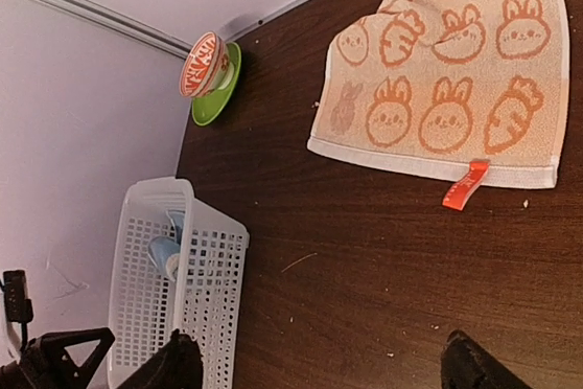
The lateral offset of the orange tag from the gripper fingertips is 10 centimetres to the right.
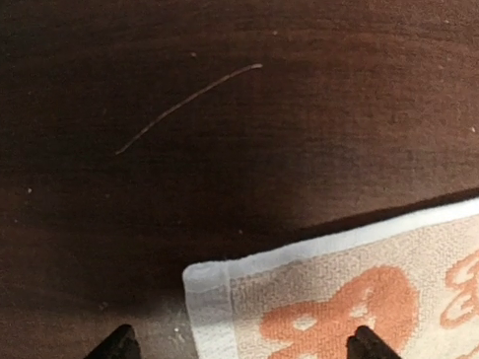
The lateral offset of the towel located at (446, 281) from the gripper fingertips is 9 centimetres to the right.
